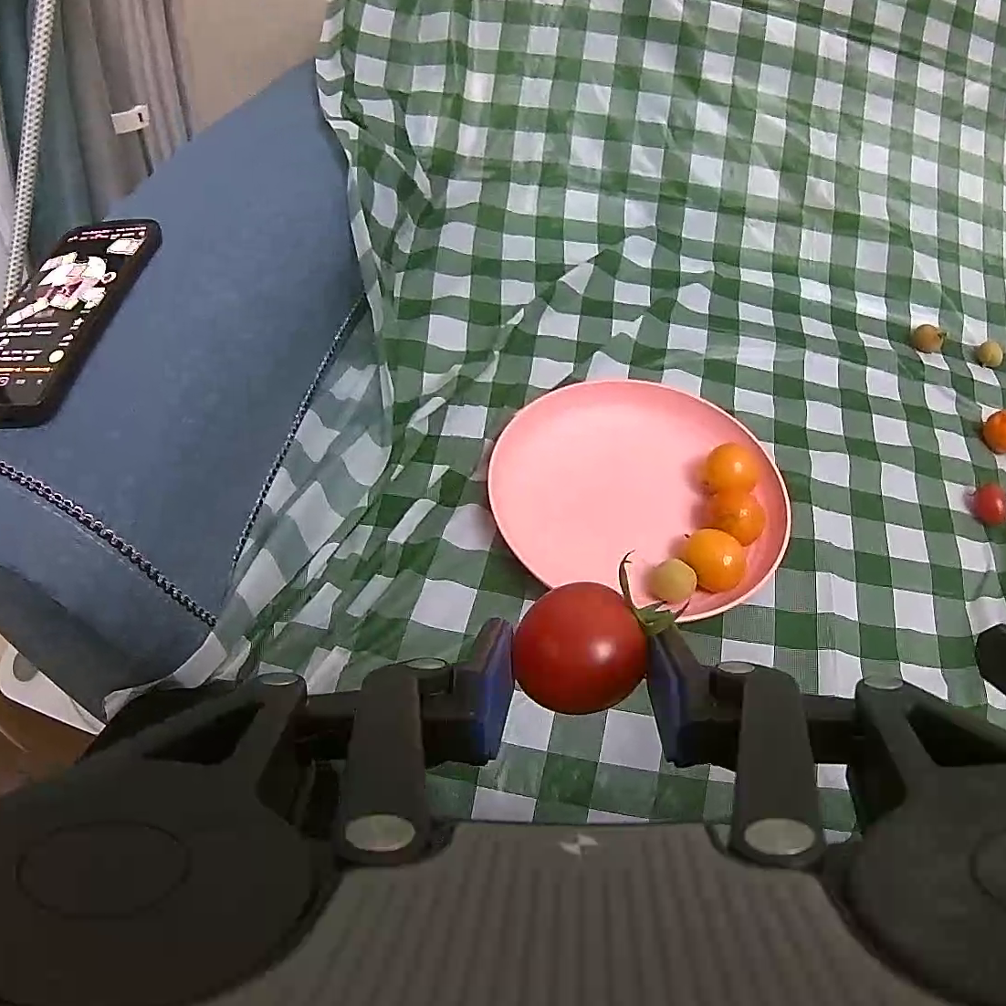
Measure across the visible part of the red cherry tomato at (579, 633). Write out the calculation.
Physical span: about 2.8 cm
Opposite edges: (579, 582), (579, 713)
Span in pixels = 713 - 582 = 131 px
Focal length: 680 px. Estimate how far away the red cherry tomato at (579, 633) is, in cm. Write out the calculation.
Depth = focal length * physical span / span in pixels = 680 * 2.8 / 131 = 14.5 cm
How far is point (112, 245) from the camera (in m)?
0.312
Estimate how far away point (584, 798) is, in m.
0.331
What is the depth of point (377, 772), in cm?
7.0
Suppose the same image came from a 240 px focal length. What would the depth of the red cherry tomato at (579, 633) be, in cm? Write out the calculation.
Depth = focal length * physical span / span in pixels = 240 * 2.8 / 131 = 5.1 cm
